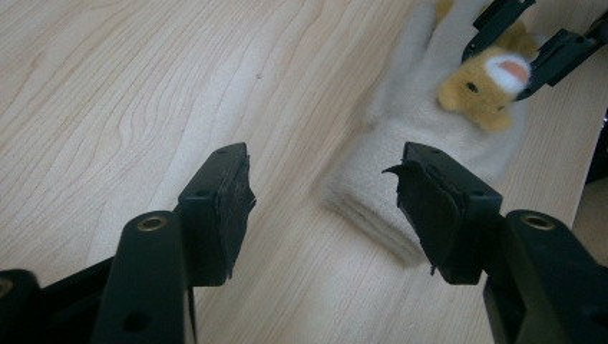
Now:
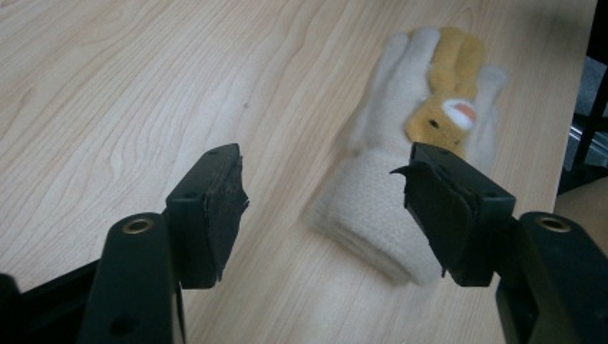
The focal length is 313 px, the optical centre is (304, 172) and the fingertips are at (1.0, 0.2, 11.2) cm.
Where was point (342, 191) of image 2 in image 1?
[355, 162]
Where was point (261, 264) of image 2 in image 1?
[269, 239]
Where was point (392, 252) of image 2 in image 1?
[403, 229]
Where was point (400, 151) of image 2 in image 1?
[420, 123]
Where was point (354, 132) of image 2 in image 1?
[371, 106]
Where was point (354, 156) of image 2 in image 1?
[369, 132]
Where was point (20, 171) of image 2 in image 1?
[30, 135]
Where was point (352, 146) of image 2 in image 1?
[367, 121]
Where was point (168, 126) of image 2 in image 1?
[178, 95]
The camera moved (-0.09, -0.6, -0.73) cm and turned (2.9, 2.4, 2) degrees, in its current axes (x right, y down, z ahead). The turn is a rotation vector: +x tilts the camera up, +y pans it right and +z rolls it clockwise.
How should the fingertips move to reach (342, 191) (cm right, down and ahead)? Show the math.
In image 1: (355, 162)
Lens distortion: small, but the parallax is too slight for a reliable depth
Depth by eye ≈ 18.0 cm
Right of the camera = (x − centre x) × depth ÷ focal length = (342 − 304) × 18.0 ÷ 313 = 2.2 cm
Down from the camera = (y − centre y) × depth ÷ focal length = (191 − 172) × 18.0 ÷ 313 = 1.1 cm
From the fingertips = (right, down, depth) − fingertips = (2.2, 1.1, 18.0) − (1.0, 0.2, 11.2) = (1.2, 0.9, 6.8) cm
Would the fingertips close on that exact spot? no
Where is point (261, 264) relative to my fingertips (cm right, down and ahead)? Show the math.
In image 1: (269, 239)
Lens distortion: small
Corrected for the turn = (269, 239) rotated by (-2.9, -2.4, -2) degrees = (258, 258)
Parallax in y = 258 − 264 = -6 px, too small to triangulate
Depth by eye ≈ 18.6 cm
Right of the camera = (x − centre x) × depth ÷ focal length = (261 − 304) × 18.6 ÷ 313 = -2.6 cm
Down from the camera = (y − centre y) × depth ÷ focal length = (264 − 172) × 18.6 ÷ 313 = 5.5 cm
From the fingertips = (right, down, depth) − fingertips = (-2.6, 5.5, 18.6) − (1.0, 0.2, 11.2) = (-3.6, 5.3, 7.4) cm
Would the fingertips close on that exact spot? no
